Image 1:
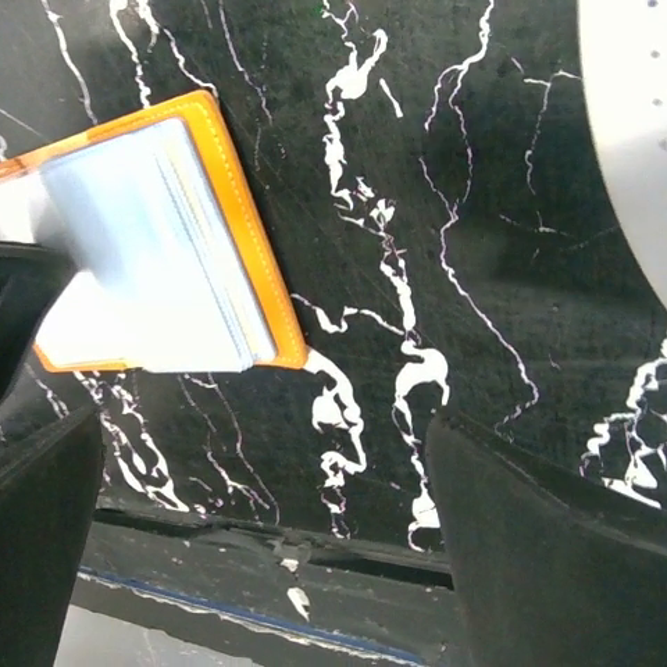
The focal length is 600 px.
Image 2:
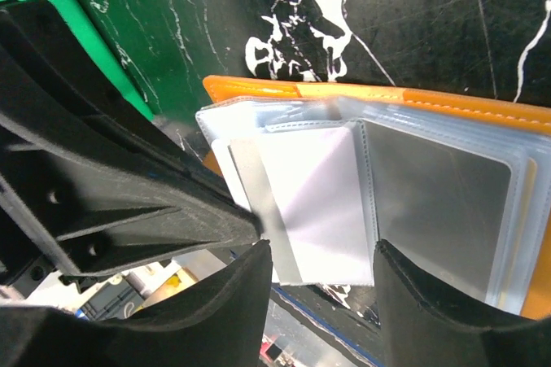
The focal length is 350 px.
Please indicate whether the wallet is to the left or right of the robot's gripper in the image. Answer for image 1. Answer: left
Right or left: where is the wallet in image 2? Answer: right
